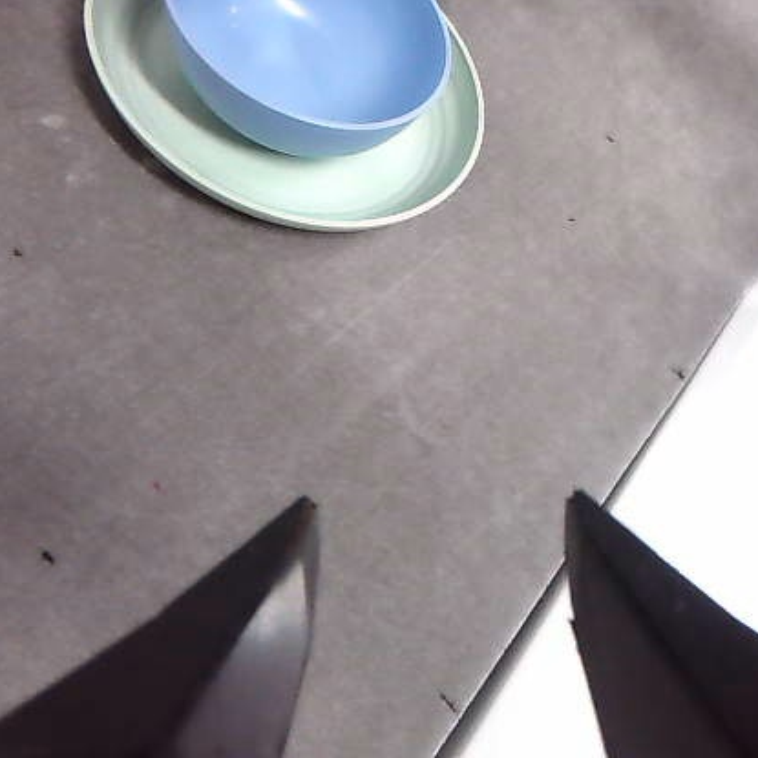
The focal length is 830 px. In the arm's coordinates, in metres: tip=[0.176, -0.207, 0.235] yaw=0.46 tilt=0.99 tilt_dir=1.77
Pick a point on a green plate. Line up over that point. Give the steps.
Green plate: pixel (388, 183)
Where the gripper would land: (227, 723)
Gap right in the image ≈ 0.045 m
Gap up in the image ≈ 0.253 m
Image right, in the arm's axes = (cos(yaw), sin(yaw)) = (cos(0.46), sin(0.46)) = (0.896, 0.444)
Image up, in the arm's axes = (-sin(yaw), cos(yaw)) = (-0.444, 0.896)
Move = gap right × image right + gap up × image up = 0.045 × (0.896, 0.444) + 0.253 × (-0.444, 0.896) = (-0.072, 0.247) m
Target = tip + move = (0.176, -0.207) + (-0.072, 0.247) = (0.104, 0.040) m
Length of the move = √((-0.072)² + 0.247²) = 0.257 m
Already lined up (within 0.02 m)? 0.257 ≥ 0.02, so no
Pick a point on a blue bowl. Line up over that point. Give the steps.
Blue bowl: pixel (311, 37)
Where the gripper would land: (227, 723)
Gap right in the image ≈ -0.005 m (measured parallel to the ground, though from here the point appears right of the landing spot)
Gap up in the image ≈ 0.334 m
Image right, in the arm's axes = (cos(yaw), sin(yaw)) = (cos(0.46), sin(0.46)) = (0.896, 0.444)
Image up, in the arm's axes = (-sin(yaw), cos(yaw)) = (-0.444, 0.896)
Move = gap right × image right + gap up × image up = -0.005 × (0.896, 0.444) + 0.334 × (-0.444, 0.896) = (-0.153, 0.297) m
Target = tip + move = (0.176, -0.207) + (-0.153, 0.297) = (0.023, 0.090) m
Length of the move = √((-0.153)² + 0.297²) = 0.334 m
Already lined up (within 0.02 m)? 0.334 ≥ 0.02, so no
